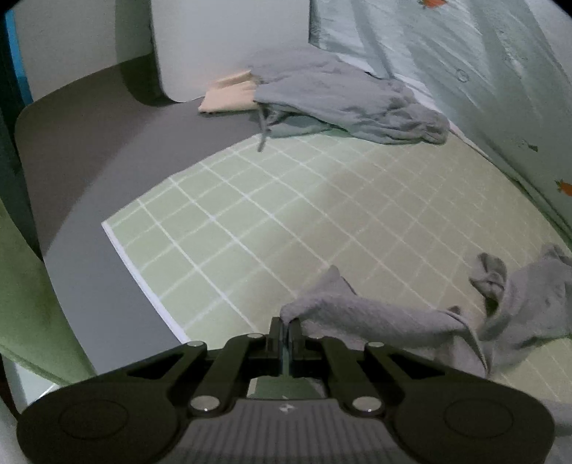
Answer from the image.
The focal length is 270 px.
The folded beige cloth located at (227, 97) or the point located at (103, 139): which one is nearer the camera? The point located at (103, 139), it seems.
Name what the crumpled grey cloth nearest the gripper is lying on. The pale green gridded surface
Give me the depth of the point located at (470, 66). The camera is 41.1 cm from the point located at (470, 66).
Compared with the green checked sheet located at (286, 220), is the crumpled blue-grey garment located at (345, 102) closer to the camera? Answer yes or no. No
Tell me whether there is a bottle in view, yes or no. No, there isn't.
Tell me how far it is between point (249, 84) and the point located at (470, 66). It's about 46.0 cm.
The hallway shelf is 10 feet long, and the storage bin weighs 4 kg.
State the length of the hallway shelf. 10 feet
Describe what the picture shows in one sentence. A black gripper at the bottom of the view is over a pale green surface with white grid lines, with crumpled grey cloths lying around on it.
